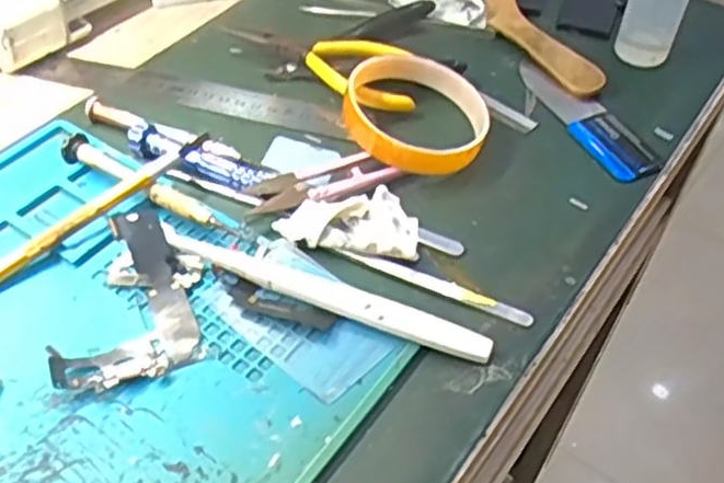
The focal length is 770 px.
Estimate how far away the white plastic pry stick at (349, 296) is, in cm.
35.8
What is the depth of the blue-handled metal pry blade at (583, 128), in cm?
46.0
